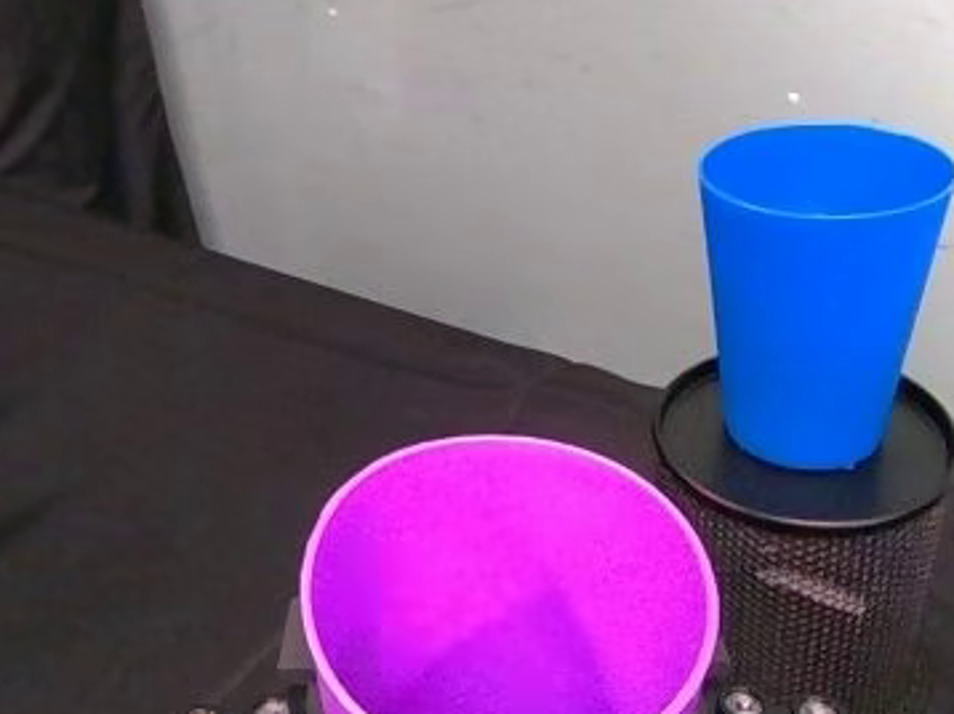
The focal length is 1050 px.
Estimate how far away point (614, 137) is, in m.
0.795
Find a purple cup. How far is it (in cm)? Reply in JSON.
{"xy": [510, 603], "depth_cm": 16.4}
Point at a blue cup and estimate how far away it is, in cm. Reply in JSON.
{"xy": [782, 230], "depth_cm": 25.3}
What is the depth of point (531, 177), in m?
0.861
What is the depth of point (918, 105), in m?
0.650
